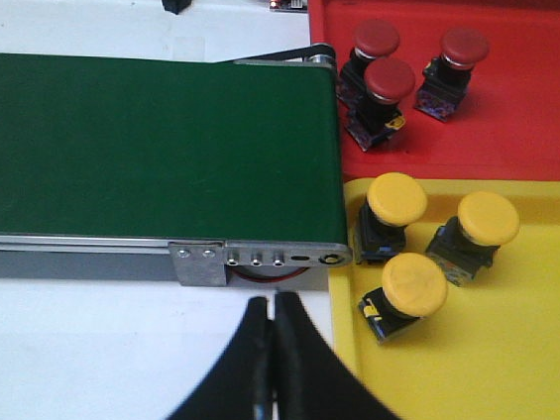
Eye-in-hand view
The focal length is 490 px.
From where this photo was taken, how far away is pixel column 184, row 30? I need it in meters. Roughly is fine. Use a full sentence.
The camera is separated from pixel column 184, row 30 by 0.48 meters.
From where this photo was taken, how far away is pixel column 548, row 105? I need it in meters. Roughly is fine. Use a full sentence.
The camera is separated from pixel column 548, row 105 by 0.46 meters.
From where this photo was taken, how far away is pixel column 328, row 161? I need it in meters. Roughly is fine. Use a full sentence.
The camera is separated from pixel column 328, row 161 by 0.33 meters.
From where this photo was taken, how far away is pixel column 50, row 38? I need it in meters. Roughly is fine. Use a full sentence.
The camera is separated from pixel column 50, row 38 by 0.47 meters.
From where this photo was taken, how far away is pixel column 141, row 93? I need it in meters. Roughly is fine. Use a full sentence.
The camera is separated from pixel column 141, row 93 by 0.35 meters.
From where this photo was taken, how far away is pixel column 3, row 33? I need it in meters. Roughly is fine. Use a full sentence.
The camera is separated from pixel column 3, row 33 by 0.47 meters.
